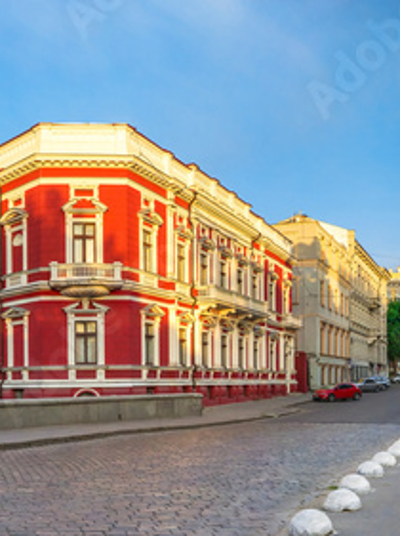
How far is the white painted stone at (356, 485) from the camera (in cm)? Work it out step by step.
Edges: (340, 478), (371, 489)
Physical span: about 38.9 cm
Span in pixels = sqrt((371 - 340)^2 + (489 - 478)^2) = 33 px
Focal length: about 740 px
Depth = focal length * physical span / span in pixels = 740 * 38.9 / 33 = 872.3 cm
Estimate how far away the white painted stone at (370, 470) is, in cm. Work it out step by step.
Edges: (357, 468), (384, 470)
Physical span: about 37.5 cm
Span in pixels = sqrt((384 - 357)^2 + (470 - 468)^2) = 27 px
Depth = focal length * physical span / span in pixels = 740 * 37.5 / 27 = 1027.8 cm
